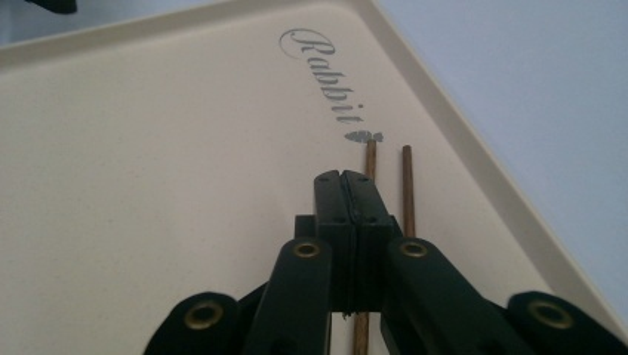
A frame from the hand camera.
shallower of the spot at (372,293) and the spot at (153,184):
spot at (372,293)
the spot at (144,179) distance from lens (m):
0.159
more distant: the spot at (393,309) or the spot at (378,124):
spot at (378,124)
